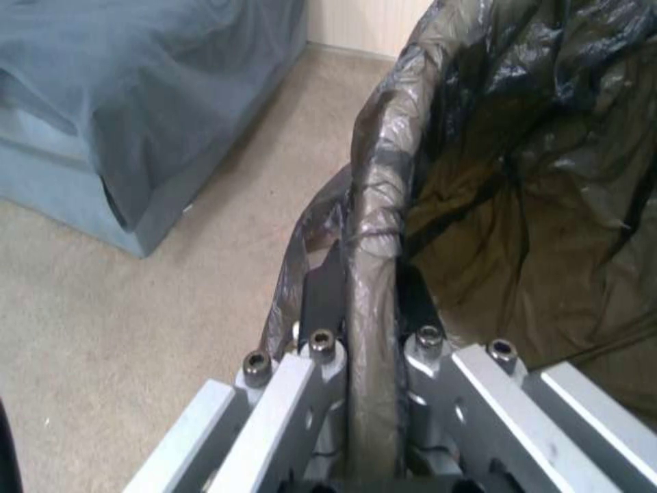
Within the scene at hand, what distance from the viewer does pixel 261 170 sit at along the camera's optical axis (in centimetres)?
79.1

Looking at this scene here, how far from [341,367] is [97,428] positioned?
576mm

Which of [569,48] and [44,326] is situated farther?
[44,326]

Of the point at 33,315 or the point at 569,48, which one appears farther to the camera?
the point at 33,315

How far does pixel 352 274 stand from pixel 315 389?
3.0 centimetres

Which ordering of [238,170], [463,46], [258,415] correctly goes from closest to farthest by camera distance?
[258,415] < [463,46] < [238,170]

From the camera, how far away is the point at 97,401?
532 mm

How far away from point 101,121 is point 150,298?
26.7 centimetres

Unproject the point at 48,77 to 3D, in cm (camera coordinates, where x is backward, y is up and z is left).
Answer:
(-43.6, 17.3, 36.7)

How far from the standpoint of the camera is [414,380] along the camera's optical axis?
0.321 feet

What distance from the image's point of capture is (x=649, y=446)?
0.214ft

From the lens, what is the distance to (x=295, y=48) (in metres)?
0.96

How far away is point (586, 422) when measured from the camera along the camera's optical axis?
7.1cm

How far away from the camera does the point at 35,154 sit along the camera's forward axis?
0.58 meters

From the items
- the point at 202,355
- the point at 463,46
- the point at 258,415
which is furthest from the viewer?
the point at 202,355

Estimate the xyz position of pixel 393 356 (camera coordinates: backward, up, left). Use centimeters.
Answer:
(-9.8, -2.3, -2.0)

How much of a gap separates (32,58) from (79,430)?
15.90 inches

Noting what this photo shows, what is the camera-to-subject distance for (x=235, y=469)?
6.7 centimetres

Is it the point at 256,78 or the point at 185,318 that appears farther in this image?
the point at 256,78

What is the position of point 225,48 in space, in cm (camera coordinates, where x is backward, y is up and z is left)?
(-62.7, 28.8, 19.1)

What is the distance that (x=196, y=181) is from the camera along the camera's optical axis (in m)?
0.74

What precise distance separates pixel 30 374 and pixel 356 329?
69.4cm

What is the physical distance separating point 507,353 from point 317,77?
1006mm
